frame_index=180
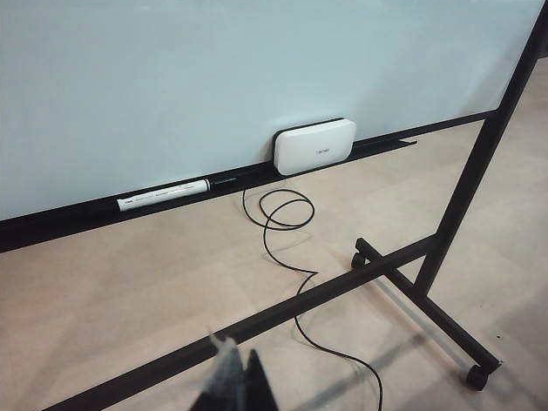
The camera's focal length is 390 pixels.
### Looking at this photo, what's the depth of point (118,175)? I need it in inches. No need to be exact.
17 inches

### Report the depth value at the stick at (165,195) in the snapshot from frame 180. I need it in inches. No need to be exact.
18 inches

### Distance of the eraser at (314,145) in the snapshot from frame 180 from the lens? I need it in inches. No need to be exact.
21 inches

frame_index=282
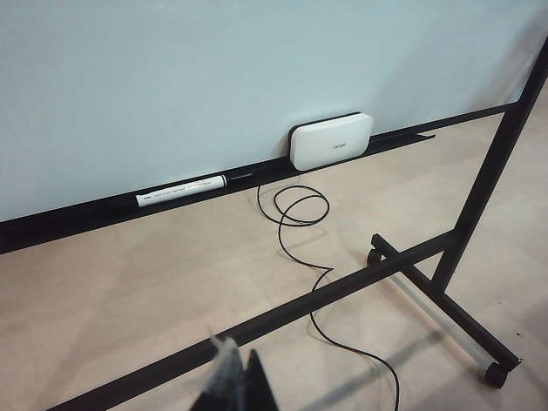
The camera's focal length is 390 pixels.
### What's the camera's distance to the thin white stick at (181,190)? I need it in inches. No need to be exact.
19 inches

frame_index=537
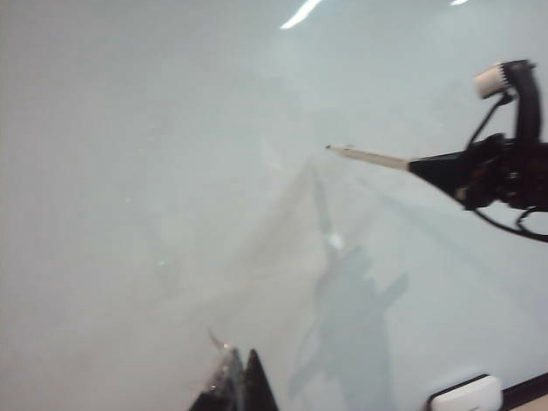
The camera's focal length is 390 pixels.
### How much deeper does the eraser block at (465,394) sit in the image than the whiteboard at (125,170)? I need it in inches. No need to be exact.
6 inches

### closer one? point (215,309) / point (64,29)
point (64,29)

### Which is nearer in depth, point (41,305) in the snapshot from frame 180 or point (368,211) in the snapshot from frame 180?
point (41,305) in the snapshot from frame 180

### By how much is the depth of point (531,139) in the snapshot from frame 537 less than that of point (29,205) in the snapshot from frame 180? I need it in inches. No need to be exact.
3 inches

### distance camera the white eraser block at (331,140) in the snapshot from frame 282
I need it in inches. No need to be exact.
21 inches

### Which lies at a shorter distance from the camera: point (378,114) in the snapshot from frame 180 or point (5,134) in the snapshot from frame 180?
point (5,134) in the snapshot from frame 180

